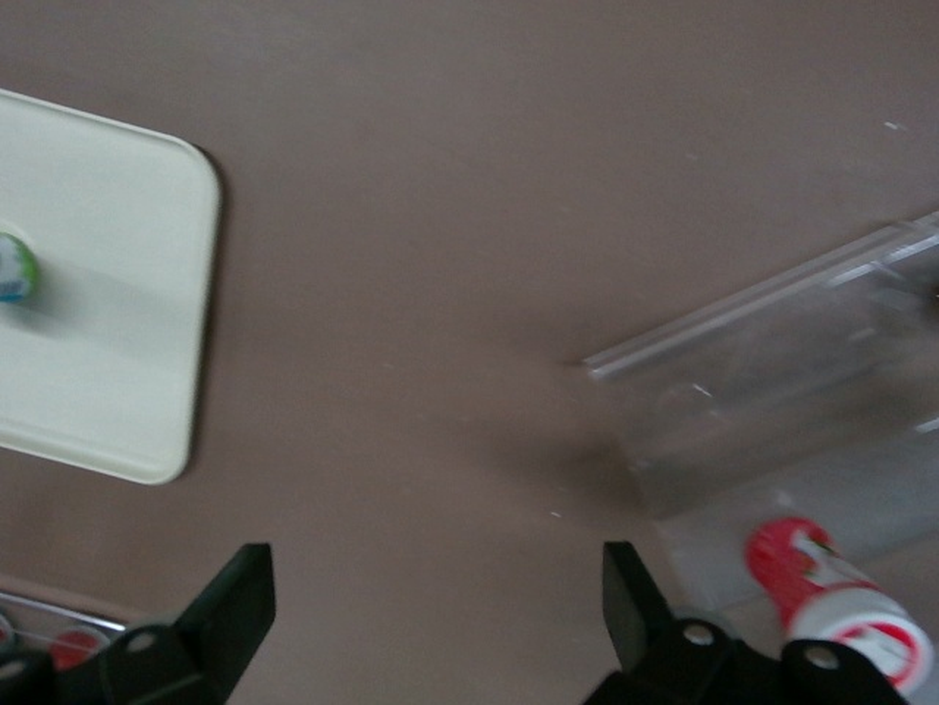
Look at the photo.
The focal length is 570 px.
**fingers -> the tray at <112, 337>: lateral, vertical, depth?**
10.5 inches to the left, then 1.2 inches up, then 10.8 inches forward.

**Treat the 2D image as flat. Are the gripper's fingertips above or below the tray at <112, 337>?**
Below.

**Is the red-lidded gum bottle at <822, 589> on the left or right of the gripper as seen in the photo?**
Right.

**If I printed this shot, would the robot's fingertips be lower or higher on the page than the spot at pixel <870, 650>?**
Higher.

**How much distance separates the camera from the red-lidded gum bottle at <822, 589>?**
11.0 inches.

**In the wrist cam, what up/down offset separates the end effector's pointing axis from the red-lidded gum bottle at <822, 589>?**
3.1 inches down.

